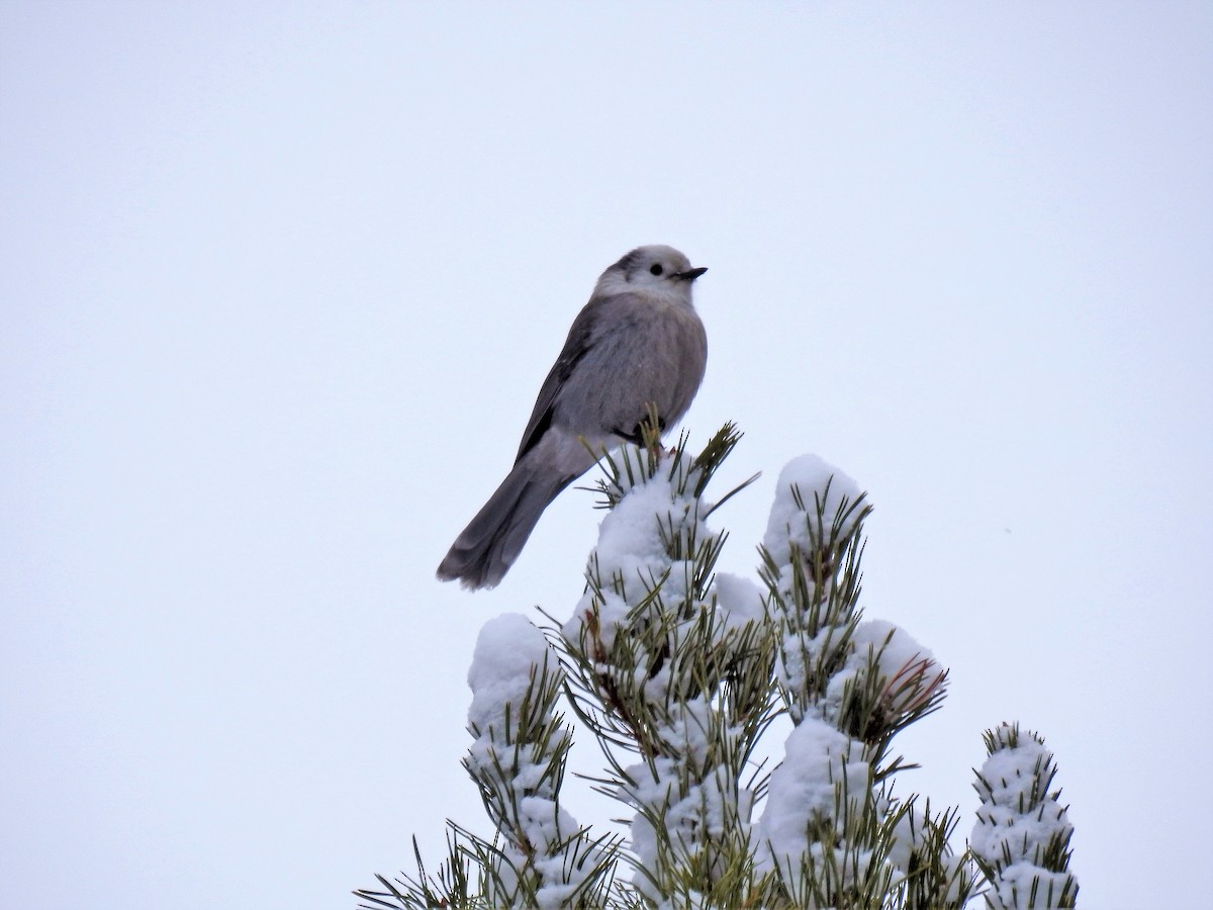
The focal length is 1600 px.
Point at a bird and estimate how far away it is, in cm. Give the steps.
Pixel: (592, 400)
Opposite edges: (463, 584), (689, 260)
Apparent size = sqrt((689 - 463)^2 + (584 - 260)^2) = 395 px
Real size: about 27.0 cm
Distance = focal length * real size / apparent size = 1600 * 27.0 / 395 = 109.4 cm
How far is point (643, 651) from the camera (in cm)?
55.8
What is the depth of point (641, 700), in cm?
55.4
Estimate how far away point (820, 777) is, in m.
0.536
